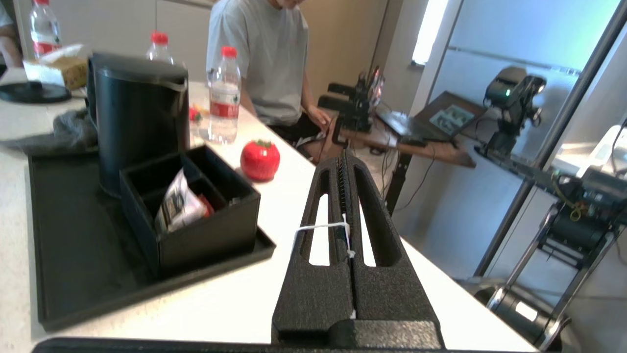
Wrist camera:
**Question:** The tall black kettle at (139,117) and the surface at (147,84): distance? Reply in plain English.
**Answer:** About 0.047 m apart.

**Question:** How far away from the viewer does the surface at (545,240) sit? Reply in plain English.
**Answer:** Roughly 1.016 m from the viewpoint.

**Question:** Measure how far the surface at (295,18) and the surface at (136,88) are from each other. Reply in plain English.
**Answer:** I'd say 1.140 m.

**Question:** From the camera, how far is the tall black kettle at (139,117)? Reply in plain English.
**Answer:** About 0.422 m.

